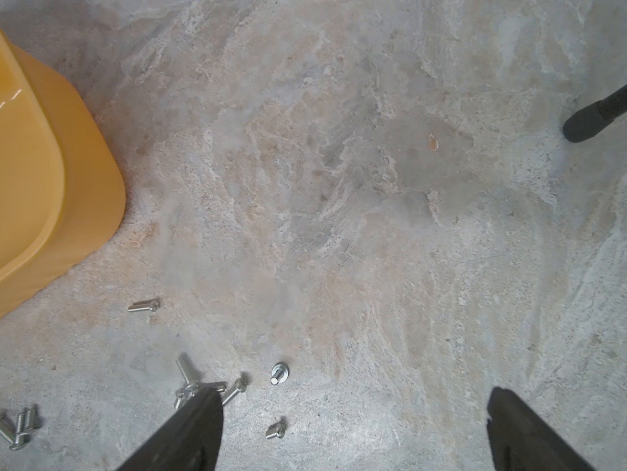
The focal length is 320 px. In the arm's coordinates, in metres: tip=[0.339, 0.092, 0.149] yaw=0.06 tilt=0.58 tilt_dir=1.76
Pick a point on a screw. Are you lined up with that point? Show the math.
Screw: pixel (280, 370)
Going straight down, the gripper lands at: (372, 315)
Offset right in the image ≈ -0.067 m
Offset up in the image ≈ -0.037 m
Image right, in the arm's axes = (cos(yaw), sin(yaw)) = (cos(0.06), sin(0.06)) = (0.998, 0.060)
Image up, in the arm's axes = (-sin(yaw), cos(yaw)) = (-0.060, 0.998)
Move = offset right · image right + offset up · image up = -0.067 · (0.998, 0.060) + (-0.037) · (-0.060, 0.998) = (-0.065, -0.041) m
Goal = tip + move = (0.339, 0.092) + (-0.065, -0.041) = (0.274, 0.051) m
Distance to move = √((-0.065)² + (-0.041)²) = 0.077 m
Lined up (within 0.02 m)? 0.077 ≥ 0.02, so no
